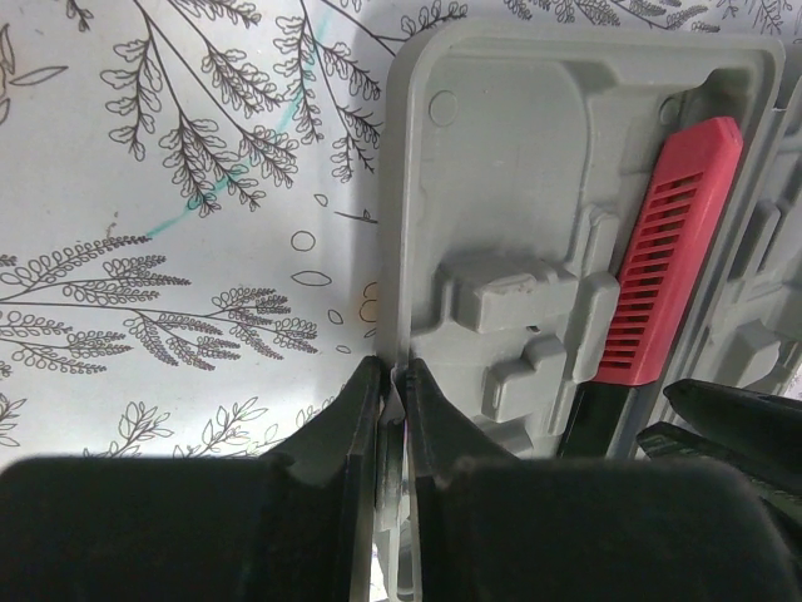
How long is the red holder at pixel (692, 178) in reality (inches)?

3.7

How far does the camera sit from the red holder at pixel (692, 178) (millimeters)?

150

